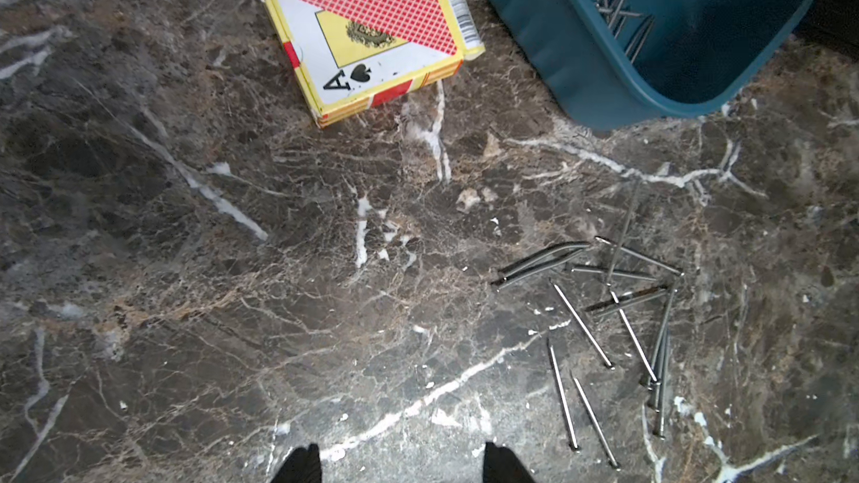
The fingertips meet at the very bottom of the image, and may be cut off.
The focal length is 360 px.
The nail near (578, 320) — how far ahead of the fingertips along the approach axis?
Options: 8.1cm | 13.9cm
13.9cm

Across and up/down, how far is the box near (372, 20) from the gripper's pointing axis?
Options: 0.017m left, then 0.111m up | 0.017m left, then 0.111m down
0.017m left, then 0.111m up

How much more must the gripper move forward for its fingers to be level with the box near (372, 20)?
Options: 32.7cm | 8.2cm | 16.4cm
16.4cm

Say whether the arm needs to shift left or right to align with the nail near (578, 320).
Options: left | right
right

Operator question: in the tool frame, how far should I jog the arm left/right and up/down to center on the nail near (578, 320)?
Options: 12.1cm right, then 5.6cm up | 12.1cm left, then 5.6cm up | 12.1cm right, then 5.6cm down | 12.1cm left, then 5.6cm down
12.1cm right, then 5.6cm down

